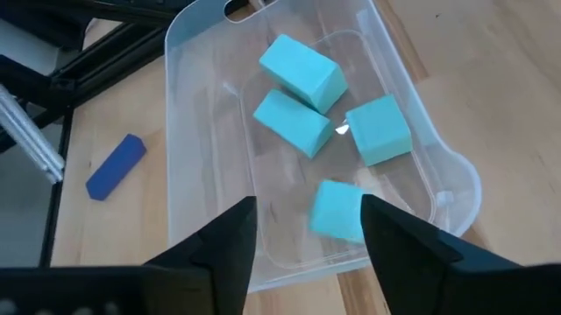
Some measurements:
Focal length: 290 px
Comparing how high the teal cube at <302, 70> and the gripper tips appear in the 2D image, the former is higher.
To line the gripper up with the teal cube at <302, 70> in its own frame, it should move 1 millimetre right and 44 millimetres up.
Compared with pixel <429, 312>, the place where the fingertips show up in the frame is higher.
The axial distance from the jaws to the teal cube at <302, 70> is 115 millimetres.
